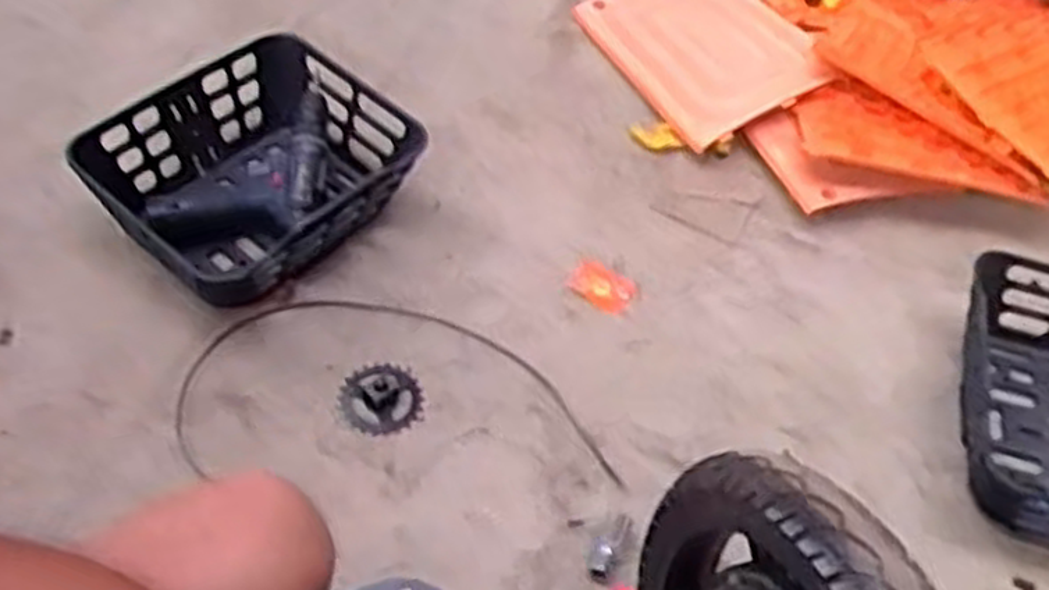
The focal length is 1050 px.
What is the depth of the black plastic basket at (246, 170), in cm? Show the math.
Opposite edges: (129, 237), (364, 82)
True size ≈ 32.3 cm
Size in the image = √((364 − 129)² + (237 − 82)²) = 282 px
Distance = focal length × true size ÷ size in the image = 1050 × 32.3 ÷ 282 = 120.3 cm
